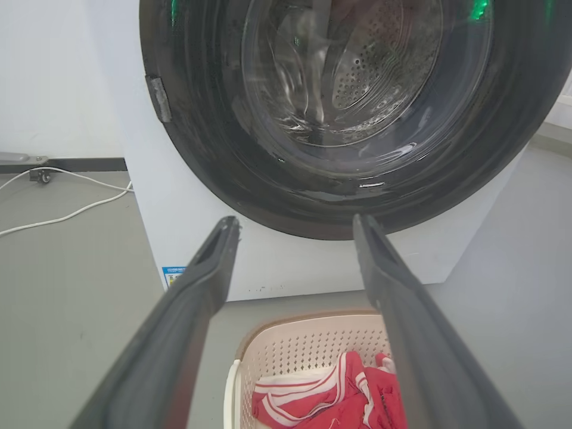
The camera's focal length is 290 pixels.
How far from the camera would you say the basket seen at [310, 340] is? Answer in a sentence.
The camera sees the basket seen at [310, 340] at a depth of 49.0cm.
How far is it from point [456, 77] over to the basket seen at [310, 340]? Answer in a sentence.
Measured point to point, point [456, 77] and the basket seen at [310, 340] are 45.4cm apart.
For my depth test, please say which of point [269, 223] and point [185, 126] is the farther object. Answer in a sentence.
Of point [269, 223] and point [185, 126], the camera is farther from point [269, 223].
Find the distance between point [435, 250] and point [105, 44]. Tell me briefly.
Straight-line distance, point [435, 250] to point [105, 44]: 63.9cm.
